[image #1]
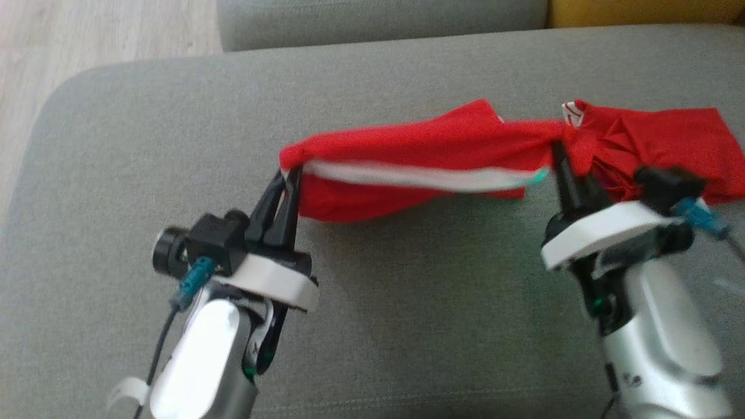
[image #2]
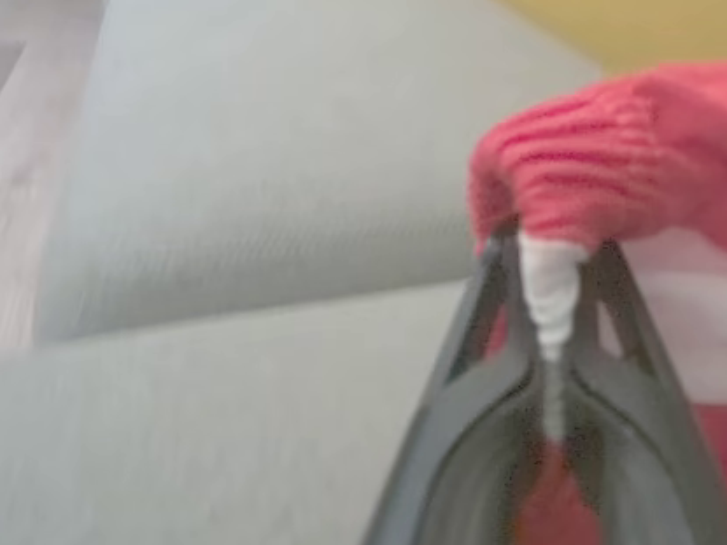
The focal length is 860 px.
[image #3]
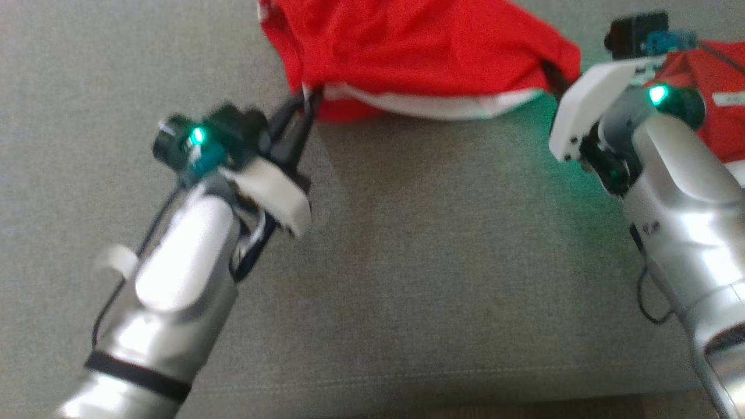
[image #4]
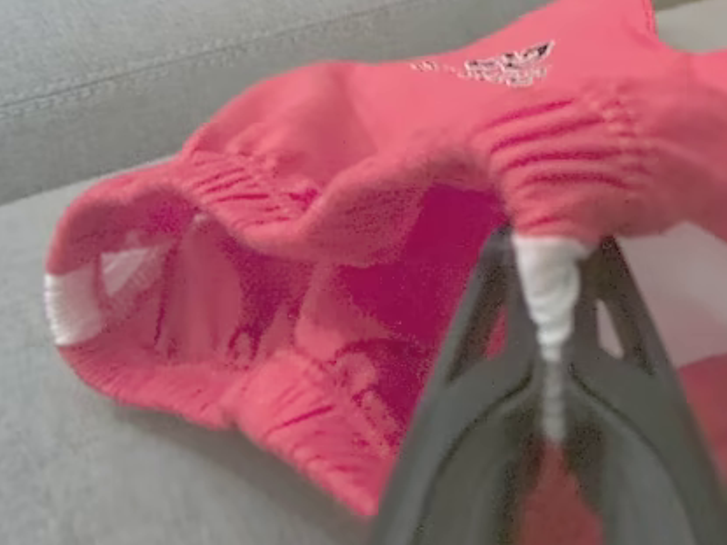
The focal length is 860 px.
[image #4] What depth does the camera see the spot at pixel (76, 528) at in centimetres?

The spot at pixel (76, 528) sits 20.7 cm from the camera.

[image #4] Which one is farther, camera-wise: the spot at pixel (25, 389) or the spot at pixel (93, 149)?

From the camera's viewpoint, the farther of the spot at pixel (25, 389) and the spot at pixel (93, 149) is the spot at pixel (93, 149).

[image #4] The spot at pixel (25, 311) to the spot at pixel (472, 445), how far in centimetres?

From the spot at pixel (25, 311) to the spot at pixel (472, 445) it is 22.0 cm.

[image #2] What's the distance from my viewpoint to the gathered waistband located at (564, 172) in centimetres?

The range from the camera to the gathered waistband located at (564, 172) is 9.0 cm.

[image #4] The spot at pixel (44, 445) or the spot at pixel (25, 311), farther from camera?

Out of the spot at pixel (44, 445) and the spot at pixel (25, 311), the one further from the camera is the spot at pixel (25, 311).

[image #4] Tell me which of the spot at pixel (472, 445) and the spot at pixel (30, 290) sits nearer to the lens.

Between the spot at pixel (472, 445) and the spot at pixel (30, 290), the one more in the foreground is the spot at pixel (472, 445).

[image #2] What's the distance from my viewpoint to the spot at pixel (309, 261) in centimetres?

In camera coordinates, the spot at pixel (309, 261) has a depth of 61.0 cm.

